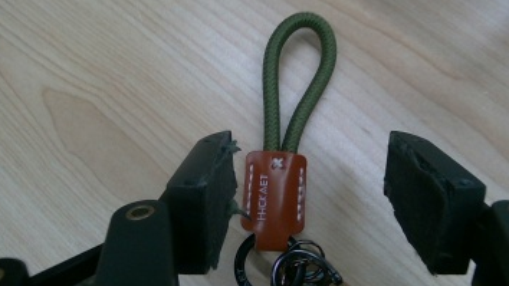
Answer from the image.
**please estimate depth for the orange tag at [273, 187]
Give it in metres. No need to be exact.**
0.12m

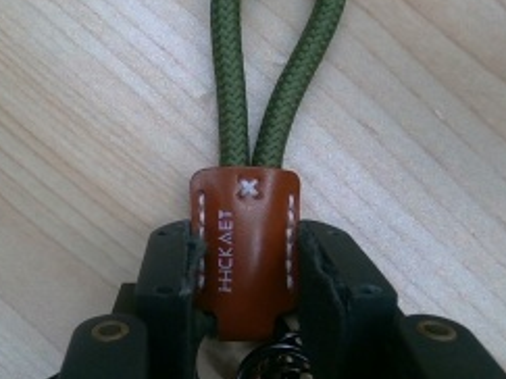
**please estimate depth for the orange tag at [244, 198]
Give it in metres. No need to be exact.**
0.08m

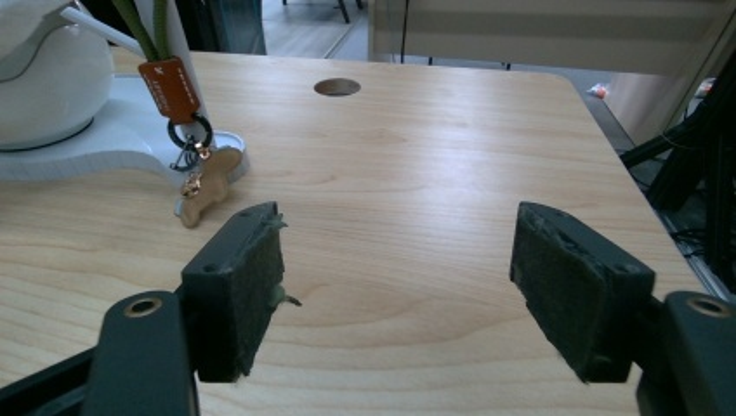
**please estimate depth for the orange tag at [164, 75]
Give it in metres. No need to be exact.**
0.21m

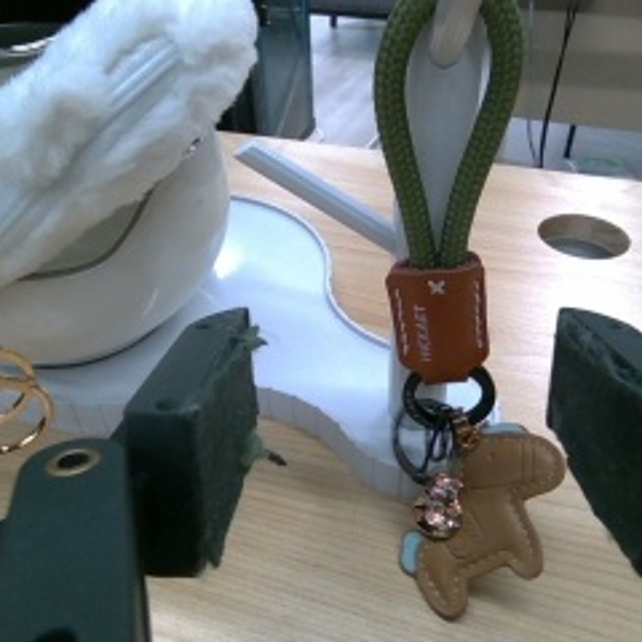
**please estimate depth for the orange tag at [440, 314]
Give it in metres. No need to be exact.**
0.15m

